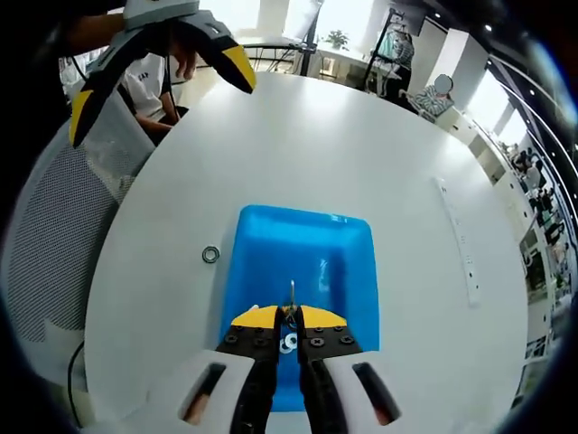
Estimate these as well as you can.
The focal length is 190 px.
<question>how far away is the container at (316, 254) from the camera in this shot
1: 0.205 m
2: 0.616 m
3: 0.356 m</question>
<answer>1: 0.205 m</answer>
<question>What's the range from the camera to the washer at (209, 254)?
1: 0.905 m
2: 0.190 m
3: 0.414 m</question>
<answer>2: 0.190 m</answer>
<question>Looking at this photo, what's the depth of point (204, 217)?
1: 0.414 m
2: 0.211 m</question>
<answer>2: 0.211 m</answer>
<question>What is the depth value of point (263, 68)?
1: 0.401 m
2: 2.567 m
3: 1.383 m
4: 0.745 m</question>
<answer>2: 2.567 m</answer>
